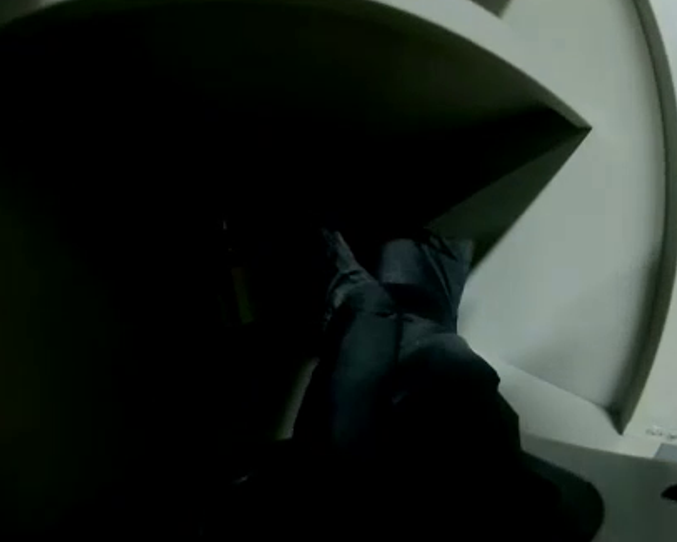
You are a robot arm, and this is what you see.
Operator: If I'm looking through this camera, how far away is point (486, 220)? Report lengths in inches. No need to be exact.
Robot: 8
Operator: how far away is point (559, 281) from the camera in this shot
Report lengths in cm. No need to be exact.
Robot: 14
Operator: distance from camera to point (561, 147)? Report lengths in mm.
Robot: 118
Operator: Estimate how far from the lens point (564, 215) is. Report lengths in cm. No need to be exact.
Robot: 13
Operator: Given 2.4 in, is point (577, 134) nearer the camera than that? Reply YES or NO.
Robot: NO
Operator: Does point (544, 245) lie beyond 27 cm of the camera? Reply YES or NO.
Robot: NO
